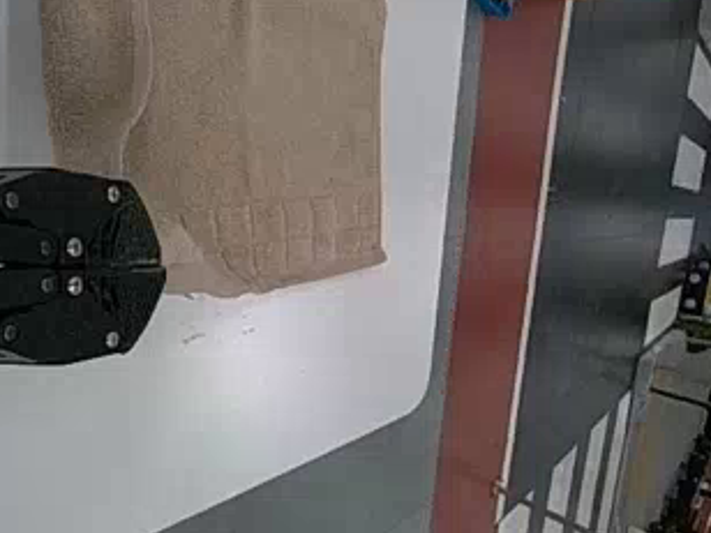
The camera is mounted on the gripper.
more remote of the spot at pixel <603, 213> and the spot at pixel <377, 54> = spot at pixel <603, 213>
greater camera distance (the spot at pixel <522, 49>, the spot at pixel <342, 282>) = spot at pixel <522, 49>
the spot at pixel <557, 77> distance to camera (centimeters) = 285.0
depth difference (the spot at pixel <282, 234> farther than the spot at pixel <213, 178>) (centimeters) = 5.5
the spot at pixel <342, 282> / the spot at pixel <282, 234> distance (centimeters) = 8.9
